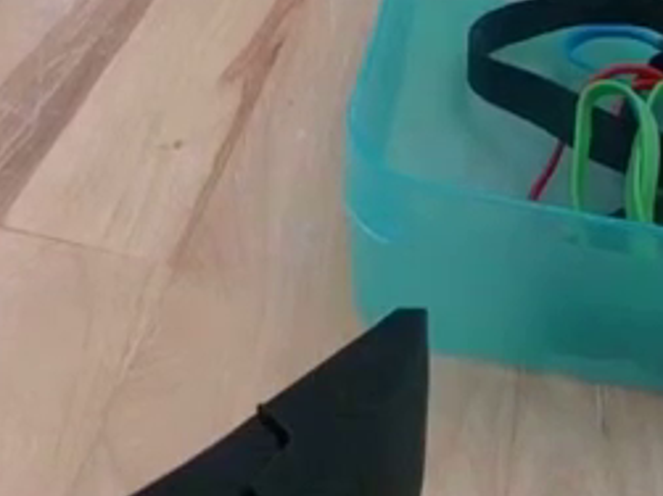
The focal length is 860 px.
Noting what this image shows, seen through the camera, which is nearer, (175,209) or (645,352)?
(645,352)

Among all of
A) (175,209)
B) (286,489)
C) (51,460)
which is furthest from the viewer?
(175,209)

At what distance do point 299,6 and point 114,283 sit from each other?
13.3 centimetres

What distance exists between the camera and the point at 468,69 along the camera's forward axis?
282 mm

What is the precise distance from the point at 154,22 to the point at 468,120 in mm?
111

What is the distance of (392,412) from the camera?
0.264 feet

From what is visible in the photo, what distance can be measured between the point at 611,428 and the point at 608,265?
0.053 m

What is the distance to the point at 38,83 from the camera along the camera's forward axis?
274mm

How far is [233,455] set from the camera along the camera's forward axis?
0.231 ft

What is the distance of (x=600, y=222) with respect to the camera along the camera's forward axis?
0.171 m

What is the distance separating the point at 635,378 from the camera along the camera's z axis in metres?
0.216

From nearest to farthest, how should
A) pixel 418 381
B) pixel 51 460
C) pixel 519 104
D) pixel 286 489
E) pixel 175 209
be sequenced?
pixel 286 489 → pixel 418 381 → pixel 51 460 → pixel 175 209 → pixel 519 104

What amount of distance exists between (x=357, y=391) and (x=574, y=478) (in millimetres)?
141

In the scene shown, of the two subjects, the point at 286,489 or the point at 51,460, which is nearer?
the point at 286,489

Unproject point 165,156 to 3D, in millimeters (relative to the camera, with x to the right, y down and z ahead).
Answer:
(-47, -27, 259)

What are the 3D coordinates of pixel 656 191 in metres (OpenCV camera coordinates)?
(0.091, -0.016, 0.230)

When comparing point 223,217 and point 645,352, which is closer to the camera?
point 645,352

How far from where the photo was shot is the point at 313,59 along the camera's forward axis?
29.3 cm

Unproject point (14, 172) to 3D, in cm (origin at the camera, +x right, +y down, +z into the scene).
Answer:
(-8.5, -2.1, 25.1)

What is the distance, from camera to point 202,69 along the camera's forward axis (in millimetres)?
284

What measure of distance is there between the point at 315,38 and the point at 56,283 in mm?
126

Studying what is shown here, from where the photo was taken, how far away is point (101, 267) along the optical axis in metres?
0.232

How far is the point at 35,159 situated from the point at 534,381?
151 millimetres
